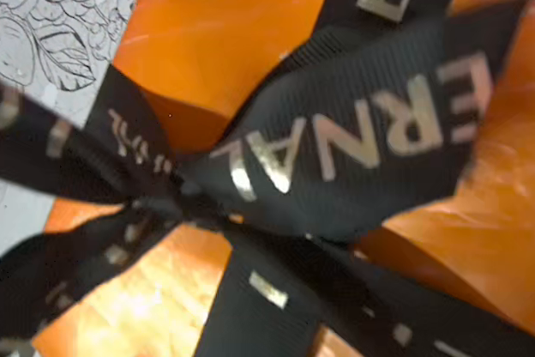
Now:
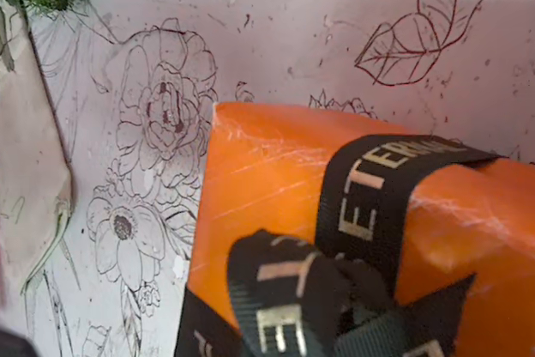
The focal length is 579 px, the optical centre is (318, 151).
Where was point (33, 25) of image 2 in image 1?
out of view
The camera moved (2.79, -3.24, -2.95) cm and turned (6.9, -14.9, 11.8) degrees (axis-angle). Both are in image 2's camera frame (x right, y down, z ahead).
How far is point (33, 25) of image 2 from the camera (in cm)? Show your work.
Match in image 1: out of view, so can't triangulate
Depth by eye ≈ 48.5 cm
